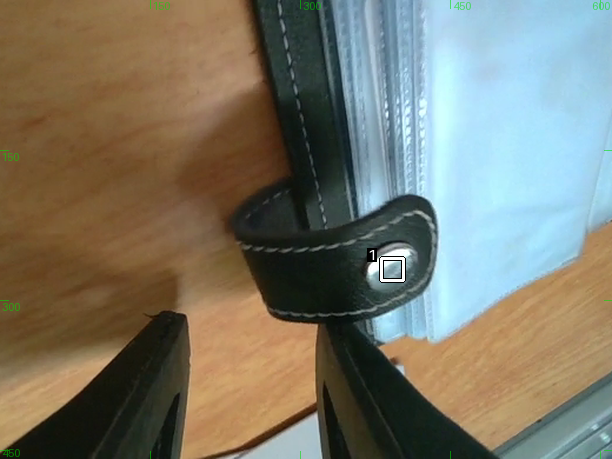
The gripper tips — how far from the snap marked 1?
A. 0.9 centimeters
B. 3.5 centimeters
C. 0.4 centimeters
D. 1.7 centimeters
B
